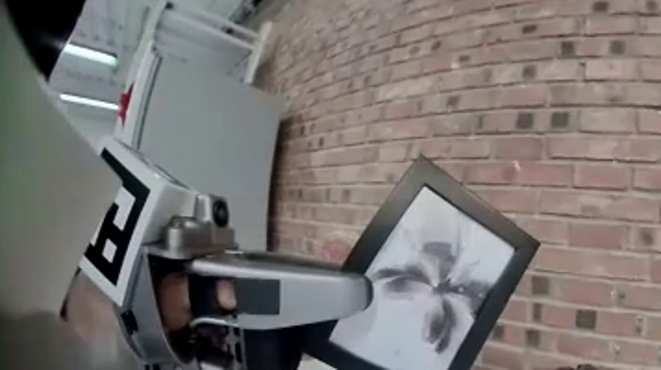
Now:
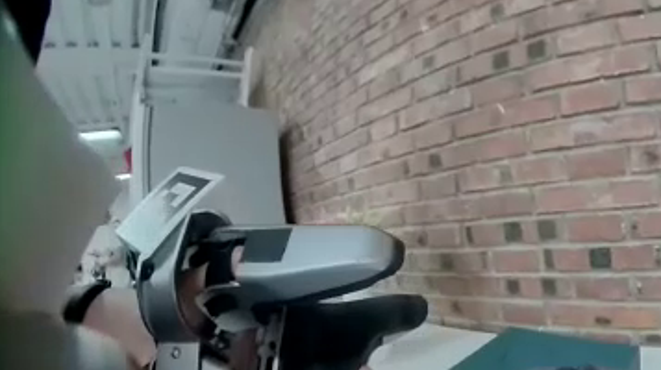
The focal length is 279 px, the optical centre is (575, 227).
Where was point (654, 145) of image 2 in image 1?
[650, 228]
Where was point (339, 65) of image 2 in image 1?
[359, 73]
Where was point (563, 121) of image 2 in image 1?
[573, 191]
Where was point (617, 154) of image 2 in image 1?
[616, 230]
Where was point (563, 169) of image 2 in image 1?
[565, 234]
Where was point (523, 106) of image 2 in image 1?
[538, 168]
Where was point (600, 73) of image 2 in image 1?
[614, 155]
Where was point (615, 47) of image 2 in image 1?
[632, 134]
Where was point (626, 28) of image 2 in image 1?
[644, 120]
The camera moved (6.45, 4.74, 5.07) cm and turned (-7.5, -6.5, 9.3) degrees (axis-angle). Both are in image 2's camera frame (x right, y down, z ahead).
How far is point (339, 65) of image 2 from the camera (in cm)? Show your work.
Match in image 1: (359, 73)
Lens distortion: too large to triangulate
Depth: about 67.1 cm
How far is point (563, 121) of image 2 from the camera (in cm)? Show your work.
Match in image 1: (573, 191)
Lens distortion: small
Without the rotation = (573, 191) rotated by (7.5, 6.5, -9.3) degrees = (596, 151)
Shift in x = 596 - 563 = 33 px
Pixels from centre = 596 - 575 = 21 px
Depth = (focal length * move right - pixels from centre * move ahead) / shift = (279 * 6.45 - 21 * 5.07) / 33 = (1799.55 - 106.47) / 33 = 1693.08 / 33 = 51.3 cm
